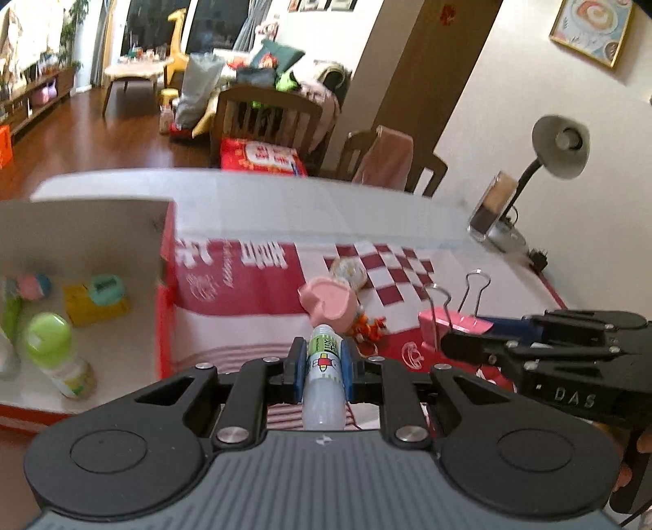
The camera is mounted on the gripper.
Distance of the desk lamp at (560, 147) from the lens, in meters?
0.454 meters.

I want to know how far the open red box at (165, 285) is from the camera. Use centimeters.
20.9 centimeters.

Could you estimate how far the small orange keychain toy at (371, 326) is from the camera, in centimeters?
35.7 centimeters.

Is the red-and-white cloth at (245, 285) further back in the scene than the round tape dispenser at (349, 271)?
no

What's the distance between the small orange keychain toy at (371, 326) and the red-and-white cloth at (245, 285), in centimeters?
Somewhere around 15.8 centimeters.

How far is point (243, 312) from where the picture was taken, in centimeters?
About 33.1 centimeters.

